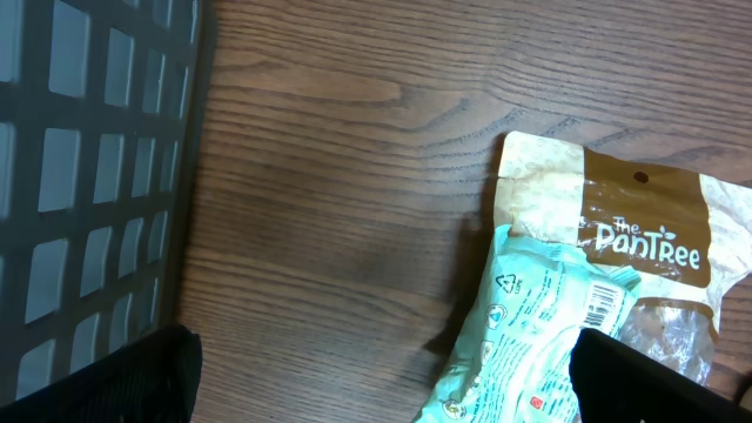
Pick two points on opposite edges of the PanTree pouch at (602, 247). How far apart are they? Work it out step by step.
Physical size ≈ 12.9 cm
Edge pixels: (495, 214), (729, 287)
Apparent size = √((729 − 495)² + (287 − 214)²) = 245 px
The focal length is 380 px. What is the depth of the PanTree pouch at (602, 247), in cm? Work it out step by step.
Distance from the camera = focal length × physical size ÷ apparent size = 380 × 12.9 ÷ 245 = 20.0 cm
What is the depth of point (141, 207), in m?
0.17
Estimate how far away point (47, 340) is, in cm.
12.9
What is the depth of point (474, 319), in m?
0.20
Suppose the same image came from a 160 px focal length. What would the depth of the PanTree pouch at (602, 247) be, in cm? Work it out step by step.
Distance from the camera = focal length × physical size ÷ apparent size = 160 × 12.9 ÷ 245 = 8.4 cm
